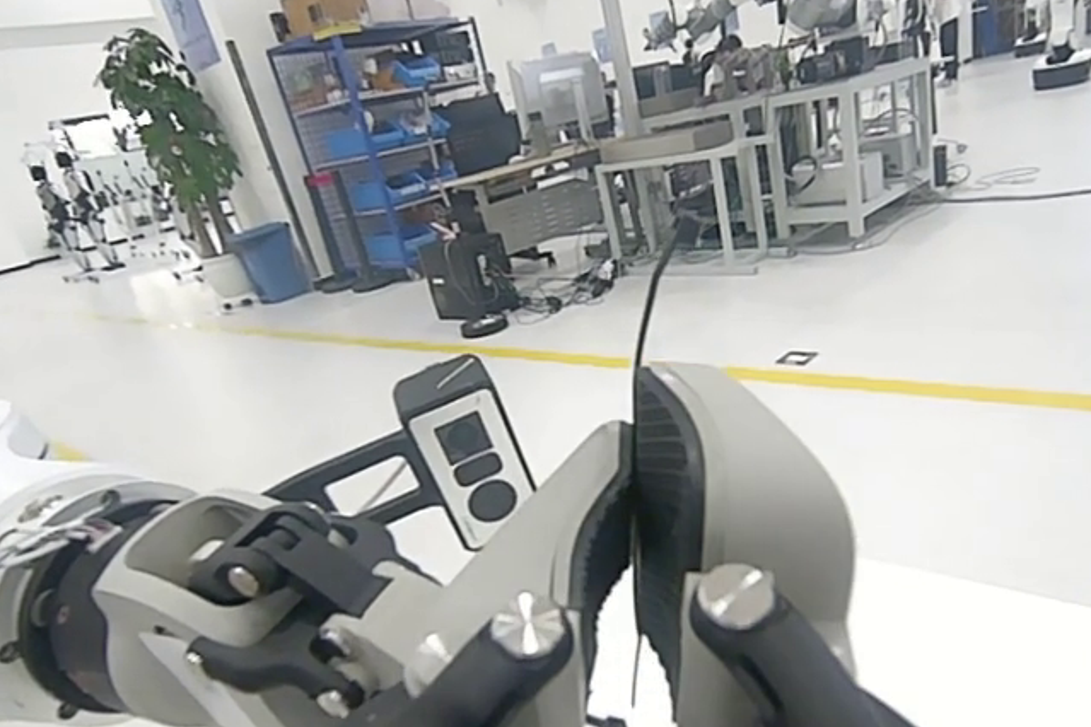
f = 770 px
- object width the plant: 0.5 metres
- the plant range from camera: 4.9 metres
